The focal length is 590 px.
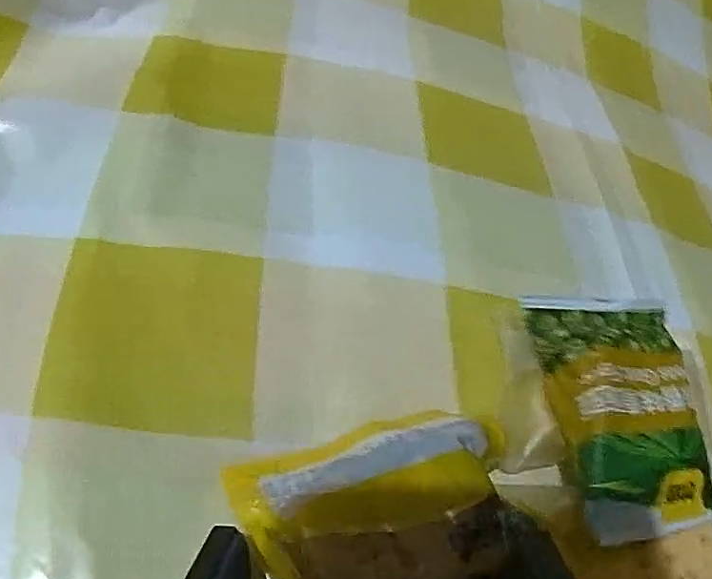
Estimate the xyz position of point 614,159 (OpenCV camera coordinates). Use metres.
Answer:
(0.123, -0.067, 0.261)

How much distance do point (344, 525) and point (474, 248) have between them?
4.43 inches

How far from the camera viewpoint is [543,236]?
0.690ft

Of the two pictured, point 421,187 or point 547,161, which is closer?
point 421,187

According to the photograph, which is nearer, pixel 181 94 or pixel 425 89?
pixel 181 94

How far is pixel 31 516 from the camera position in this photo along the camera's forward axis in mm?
110

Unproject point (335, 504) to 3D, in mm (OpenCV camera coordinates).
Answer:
(-4, 43, 113)

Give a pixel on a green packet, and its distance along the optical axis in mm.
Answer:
(626, 417), 135 mm

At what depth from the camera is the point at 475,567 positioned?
0.104 m

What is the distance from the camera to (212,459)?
131mm

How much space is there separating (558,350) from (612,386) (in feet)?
0.057

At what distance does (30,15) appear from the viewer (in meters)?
0.199

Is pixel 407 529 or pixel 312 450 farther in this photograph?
pixel 312 450

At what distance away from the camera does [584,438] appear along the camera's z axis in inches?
5.14

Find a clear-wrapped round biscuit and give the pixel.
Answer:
(683, 568)

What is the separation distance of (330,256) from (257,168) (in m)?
0.041

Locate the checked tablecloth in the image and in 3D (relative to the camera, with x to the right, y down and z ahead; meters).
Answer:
[159, 130], at (-0.066, -0.056, 0.187)

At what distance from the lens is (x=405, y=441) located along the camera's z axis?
125 millimetres

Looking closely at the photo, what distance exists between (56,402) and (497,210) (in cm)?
15.9

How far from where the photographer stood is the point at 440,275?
0.602 feet
